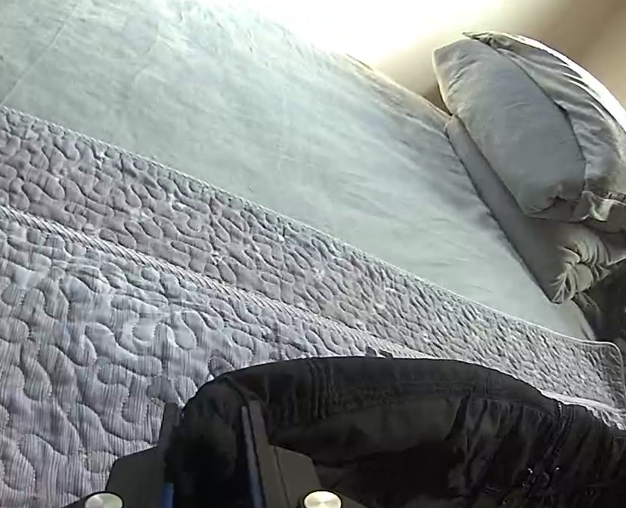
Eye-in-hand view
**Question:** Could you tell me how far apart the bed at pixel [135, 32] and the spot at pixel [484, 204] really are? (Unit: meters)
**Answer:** 0.910 m

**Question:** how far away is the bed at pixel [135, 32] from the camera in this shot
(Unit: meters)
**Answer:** 0.675 m

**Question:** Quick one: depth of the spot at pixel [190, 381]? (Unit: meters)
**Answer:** 0.326 m

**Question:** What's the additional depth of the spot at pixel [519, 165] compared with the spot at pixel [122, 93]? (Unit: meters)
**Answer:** 0.496 m

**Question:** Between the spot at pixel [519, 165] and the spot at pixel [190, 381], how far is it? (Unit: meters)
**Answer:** 0.981 m

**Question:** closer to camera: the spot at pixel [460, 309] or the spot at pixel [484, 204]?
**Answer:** the spot at pixel [460, 309]

